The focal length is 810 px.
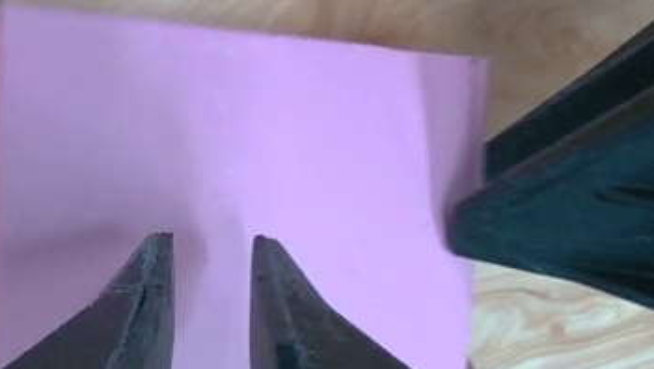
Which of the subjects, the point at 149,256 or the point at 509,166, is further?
the point at 509,166

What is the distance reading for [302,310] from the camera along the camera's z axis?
0.354 feet

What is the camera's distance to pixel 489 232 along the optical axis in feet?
0.639

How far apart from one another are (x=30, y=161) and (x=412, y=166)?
0.298ft

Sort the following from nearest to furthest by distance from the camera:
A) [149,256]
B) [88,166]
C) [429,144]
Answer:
1. [149,256]
2. [88,166]
3. [429,144]

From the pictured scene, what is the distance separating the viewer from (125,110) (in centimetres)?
15.7

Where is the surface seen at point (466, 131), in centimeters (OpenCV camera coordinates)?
(3.4, -1.3, 20.6)

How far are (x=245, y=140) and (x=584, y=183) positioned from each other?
73 millimetres

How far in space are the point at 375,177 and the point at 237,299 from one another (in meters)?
0.044

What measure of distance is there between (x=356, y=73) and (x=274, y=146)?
2.7cm

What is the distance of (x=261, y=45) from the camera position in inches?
6.81

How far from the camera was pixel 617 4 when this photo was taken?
0.273 meters

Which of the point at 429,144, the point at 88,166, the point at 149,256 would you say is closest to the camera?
the point at 149,256

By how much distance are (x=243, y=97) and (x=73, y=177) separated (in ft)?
0.132

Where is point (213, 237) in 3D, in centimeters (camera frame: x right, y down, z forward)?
(-2.4, 1.1, 17.0)

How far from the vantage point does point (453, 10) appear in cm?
23.4

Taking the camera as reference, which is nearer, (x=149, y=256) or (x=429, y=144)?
(x=149, y=256)

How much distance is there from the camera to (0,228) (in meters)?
0.146

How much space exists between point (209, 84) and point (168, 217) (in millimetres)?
29

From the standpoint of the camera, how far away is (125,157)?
158 mm

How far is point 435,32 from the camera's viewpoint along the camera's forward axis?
0.756ft

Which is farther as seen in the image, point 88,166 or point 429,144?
point 429,144

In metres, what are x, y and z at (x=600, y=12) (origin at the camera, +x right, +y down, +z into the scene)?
(0.086, -0.055, 0.269)
